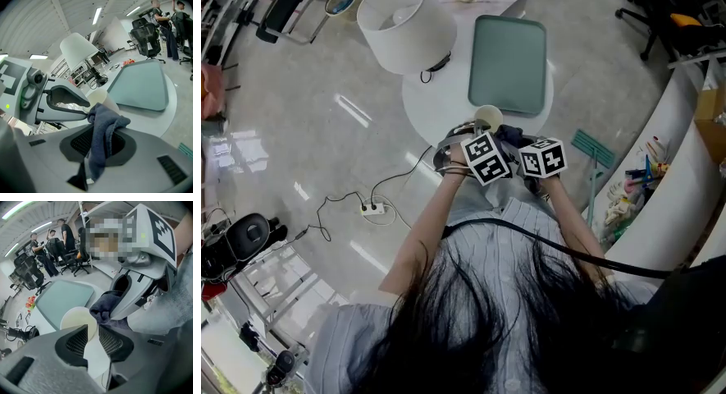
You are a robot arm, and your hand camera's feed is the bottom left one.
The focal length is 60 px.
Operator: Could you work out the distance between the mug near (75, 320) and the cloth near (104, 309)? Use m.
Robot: 0.067
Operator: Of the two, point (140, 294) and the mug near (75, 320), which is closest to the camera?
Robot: point (140, 294)
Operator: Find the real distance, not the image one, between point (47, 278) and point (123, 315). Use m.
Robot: 2.542
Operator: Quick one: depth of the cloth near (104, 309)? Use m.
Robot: 0.123
